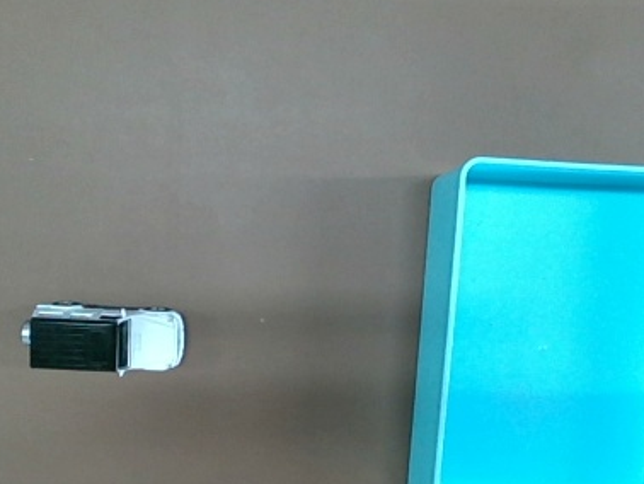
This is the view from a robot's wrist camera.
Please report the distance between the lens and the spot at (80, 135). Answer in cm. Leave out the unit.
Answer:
54.4
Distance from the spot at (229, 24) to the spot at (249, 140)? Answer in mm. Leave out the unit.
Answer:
97
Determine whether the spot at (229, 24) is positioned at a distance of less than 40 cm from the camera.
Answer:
Nope.
